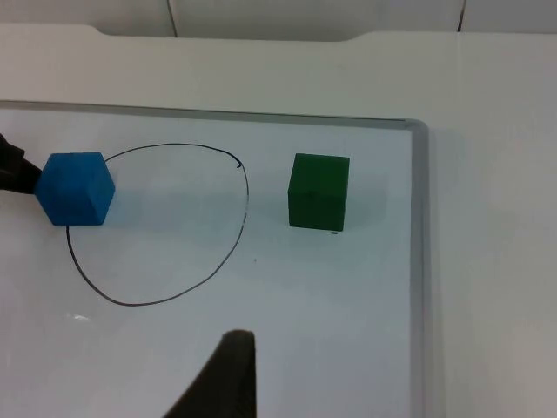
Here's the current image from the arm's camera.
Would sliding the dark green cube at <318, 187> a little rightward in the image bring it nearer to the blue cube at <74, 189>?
no
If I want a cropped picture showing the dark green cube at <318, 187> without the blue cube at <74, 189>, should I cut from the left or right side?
left
